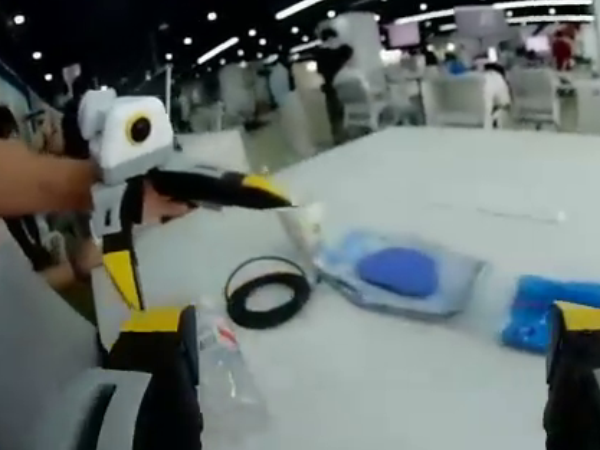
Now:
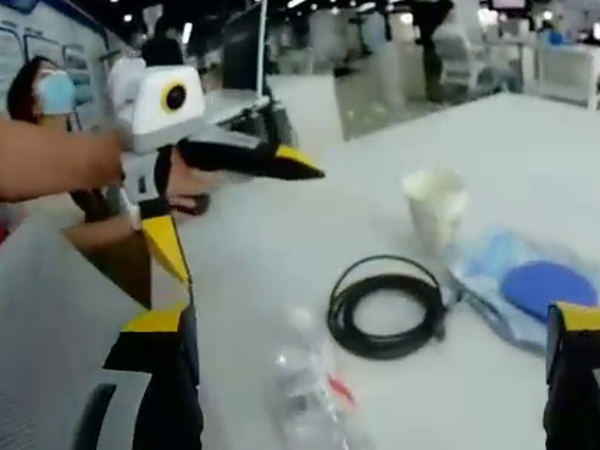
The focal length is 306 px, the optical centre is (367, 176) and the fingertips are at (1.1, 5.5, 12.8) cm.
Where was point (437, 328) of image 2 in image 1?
[303, 303]
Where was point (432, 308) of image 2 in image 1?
[299, 289]
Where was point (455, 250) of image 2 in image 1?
[318, 248]
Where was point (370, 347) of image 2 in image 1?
[254, 321]
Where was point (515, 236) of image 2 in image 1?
[370, 232]
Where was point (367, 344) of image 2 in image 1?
[252, 319]
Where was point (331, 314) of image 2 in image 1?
[229, 307]
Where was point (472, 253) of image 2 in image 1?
[332, 249]
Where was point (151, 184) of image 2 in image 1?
[116, 217]
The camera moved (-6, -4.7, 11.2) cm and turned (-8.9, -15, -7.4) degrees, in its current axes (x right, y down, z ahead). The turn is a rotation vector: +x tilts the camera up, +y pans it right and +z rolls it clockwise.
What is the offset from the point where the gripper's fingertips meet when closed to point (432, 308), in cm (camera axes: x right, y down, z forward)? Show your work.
Match in image 1: (299, 289)
Lens distortion: noticeable, but triangulation still works here
Corrected for the turn = (299, 289) rotated by (8.9, 15, 7.4) degrees = (371, 231)
Shift in y = 231 - 308 = -77 px
Pixels from centre = 231 - 176 = 55 px
Depth = (focal length * move down - pixels from centre * move ahead) / shift = (306 * (-4.7) - 55 * 11.2) / (-77) = (-1438.2 - 616) / (-77) = -2054.2 / (-77) = 26.7 cm
Right of the camera ~ 6.2 cm
Down from the camera ~ 12.6 cm
Offset = (right, down, depth) - fingertips = (6.2, 12.6, 26.7) - (1.1, 5.5, 12.8) = (5.1, 7.1, 13.9) cm
Would closing now pinch that exact spot? no
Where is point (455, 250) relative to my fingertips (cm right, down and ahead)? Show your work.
Match in image 1: (318, 248)
Lens distortion: too large to triangulate
Estimated depth ~ 34.5 cm
Right of the camera ~ 10.5 cm
Down from the camera ~ 8.8 cm
Offset = (right, down, depth) - fingertips = (10.5, 8.8, 34.5) - (1.1, 5.5, 12.8) = (9.4, 3.3, 21.7) cm
Would closing now pinch that exact spot? no
